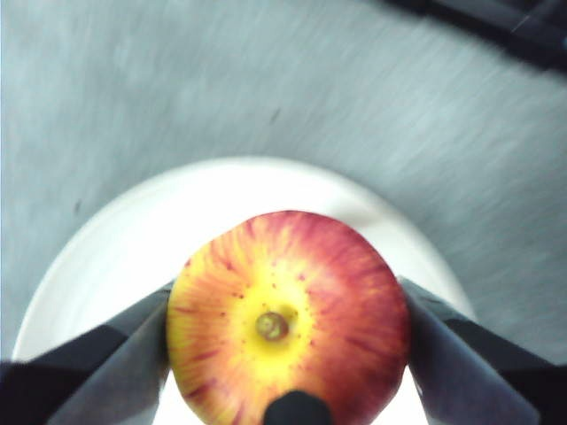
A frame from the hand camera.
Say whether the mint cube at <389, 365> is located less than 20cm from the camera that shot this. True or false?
Not in frame.
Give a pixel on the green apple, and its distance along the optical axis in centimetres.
Green apple not visible.
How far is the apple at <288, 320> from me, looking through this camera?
~9.4cm.
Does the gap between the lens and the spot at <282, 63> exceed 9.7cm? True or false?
True.
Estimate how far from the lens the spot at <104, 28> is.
~24.8cm.
